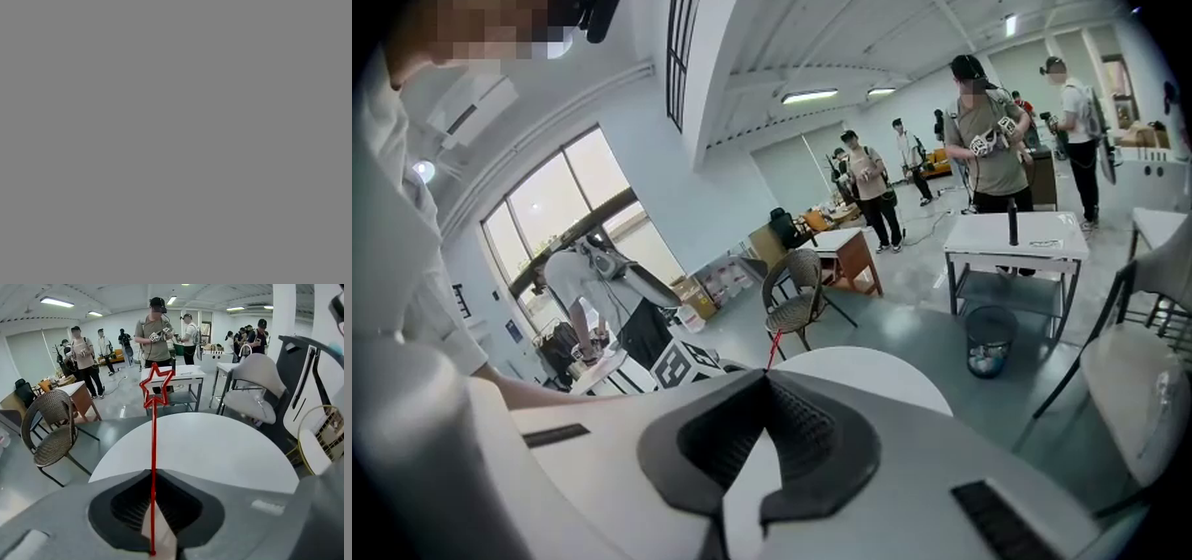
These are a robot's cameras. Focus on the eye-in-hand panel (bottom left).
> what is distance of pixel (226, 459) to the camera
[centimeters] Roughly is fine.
26 centimeters
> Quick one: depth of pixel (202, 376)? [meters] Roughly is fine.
1.16 meters
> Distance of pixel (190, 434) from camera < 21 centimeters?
no
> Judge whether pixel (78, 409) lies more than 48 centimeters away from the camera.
yes
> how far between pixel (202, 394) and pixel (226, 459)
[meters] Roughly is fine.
2.29 meters
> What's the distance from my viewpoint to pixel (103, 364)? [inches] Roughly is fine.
184 inches
